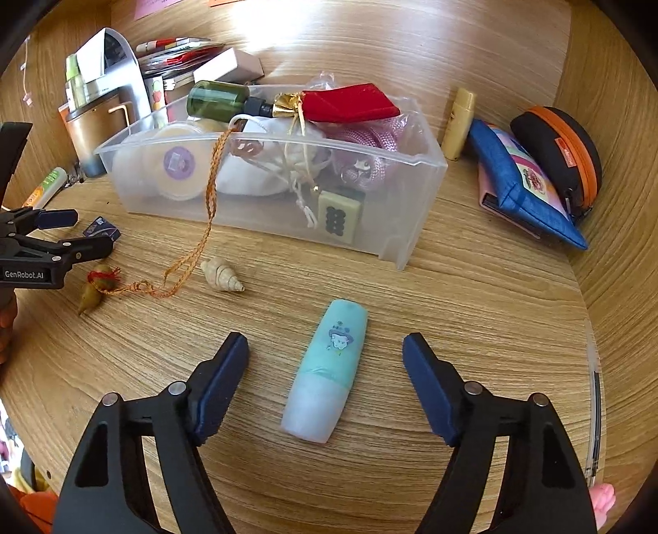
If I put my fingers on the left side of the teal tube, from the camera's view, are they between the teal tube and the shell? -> yes
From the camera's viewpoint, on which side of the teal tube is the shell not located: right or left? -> right
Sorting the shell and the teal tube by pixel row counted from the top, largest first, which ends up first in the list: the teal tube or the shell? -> the teal tube
